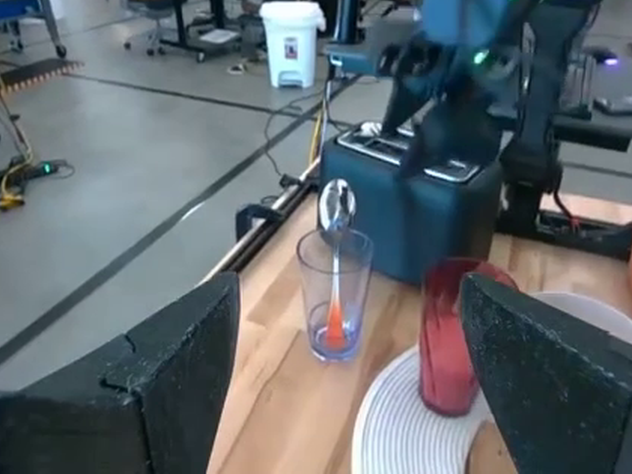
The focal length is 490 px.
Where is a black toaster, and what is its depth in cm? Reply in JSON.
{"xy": [425, 212], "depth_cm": 62.1}
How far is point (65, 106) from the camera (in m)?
3.539
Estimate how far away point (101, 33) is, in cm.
509.7
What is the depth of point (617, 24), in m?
4.889
